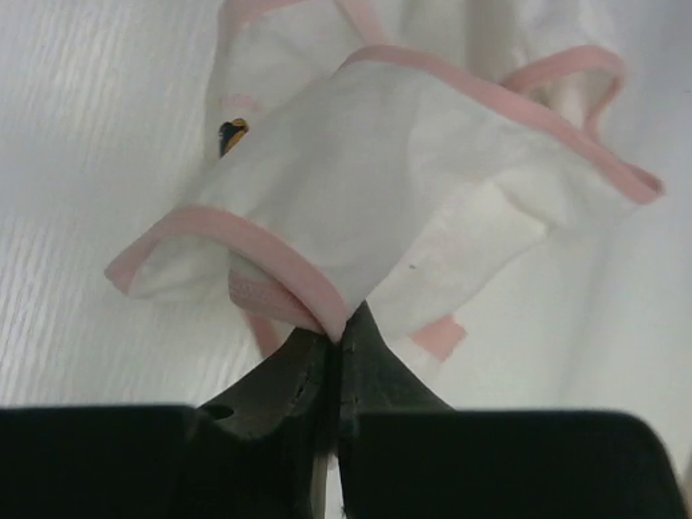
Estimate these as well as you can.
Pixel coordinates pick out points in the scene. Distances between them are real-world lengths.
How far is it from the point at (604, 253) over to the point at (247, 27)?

185 mm

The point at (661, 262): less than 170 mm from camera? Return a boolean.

false

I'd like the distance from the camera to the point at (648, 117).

237 mm

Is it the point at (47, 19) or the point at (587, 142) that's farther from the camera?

the point at (587, 142)

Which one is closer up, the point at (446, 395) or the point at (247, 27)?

the point at (247, 27)

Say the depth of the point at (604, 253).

243 mm

